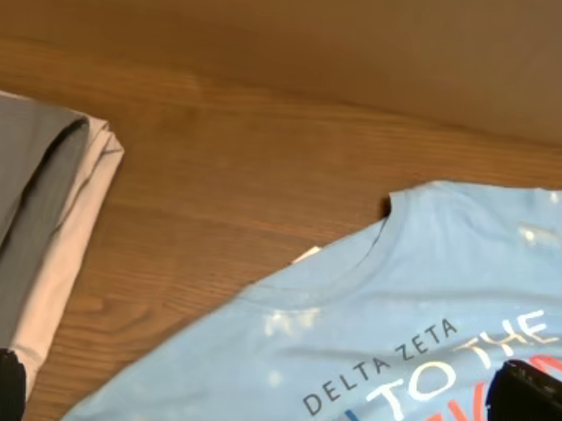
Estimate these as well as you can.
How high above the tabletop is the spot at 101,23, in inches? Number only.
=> 1.9
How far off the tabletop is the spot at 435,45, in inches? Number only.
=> 4.1
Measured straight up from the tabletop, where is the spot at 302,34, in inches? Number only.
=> 3.4
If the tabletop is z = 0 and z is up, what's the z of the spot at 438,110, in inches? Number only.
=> 0.7
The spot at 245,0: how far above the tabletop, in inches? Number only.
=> 4.4
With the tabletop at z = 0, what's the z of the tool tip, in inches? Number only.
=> 12.1
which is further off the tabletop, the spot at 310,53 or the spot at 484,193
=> spot at 310,53
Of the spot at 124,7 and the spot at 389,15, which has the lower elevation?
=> spot at 124,7
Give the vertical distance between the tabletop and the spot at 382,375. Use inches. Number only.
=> 0.0
